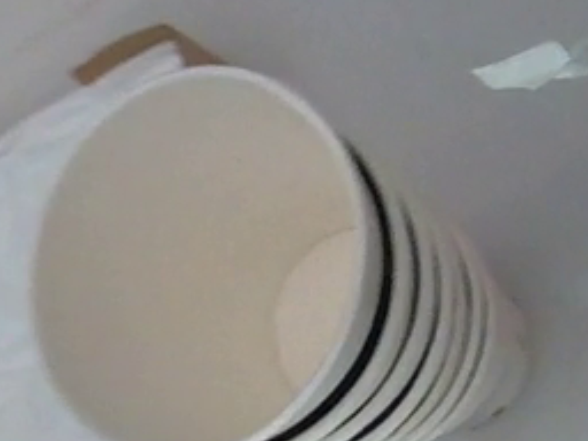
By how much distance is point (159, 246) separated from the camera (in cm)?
23.9

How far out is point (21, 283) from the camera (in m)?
0.44

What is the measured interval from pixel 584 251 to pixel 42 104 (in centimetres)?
30.8

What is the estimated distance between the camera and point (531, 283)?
1.211ft

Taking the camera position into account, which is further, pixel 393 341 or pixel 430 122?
pixel 430 122

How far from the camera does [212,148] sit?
8.99 inches

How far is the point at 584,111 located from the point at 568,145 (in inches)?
0.59

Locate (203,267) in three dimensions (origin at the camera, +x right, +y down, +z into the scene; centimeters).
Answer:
(-2.6, 1.3, 25.2)

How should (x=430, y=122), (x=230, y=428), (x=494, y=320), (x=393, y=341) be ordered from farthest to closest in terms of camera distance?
(x=430, y=122)
(x=494, y=320)
(x=230, y=428)
(x=393, y=341)

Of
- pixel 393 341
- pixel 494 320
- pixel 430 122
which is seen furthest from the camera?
pixel 430 122

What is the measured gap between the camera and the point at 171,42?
1.377 feet

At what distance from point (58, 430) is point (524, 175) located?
0.23 meters

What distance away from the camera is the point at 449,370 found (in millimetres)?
254

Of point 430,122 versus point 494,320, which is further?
point 430,122

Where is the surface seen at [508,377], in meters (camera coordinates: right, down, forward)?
(0.078, 0.058, 0.336)

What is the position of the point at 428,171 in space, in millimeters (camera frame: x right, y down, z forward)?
(57, -21, 399)

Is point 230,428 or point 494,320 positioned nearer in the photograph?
point 230,428

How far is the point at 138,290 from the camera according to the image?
23.5 centimetres

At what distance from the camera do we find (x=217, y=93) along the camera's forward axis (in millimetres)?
218

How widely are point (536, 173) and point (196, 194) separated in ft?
0.62

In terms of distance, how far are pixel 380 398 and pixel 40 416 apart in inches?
9.79

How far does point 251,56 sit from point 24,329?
17.5 centimetres

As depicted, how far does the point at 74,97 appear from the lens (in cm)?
44.9
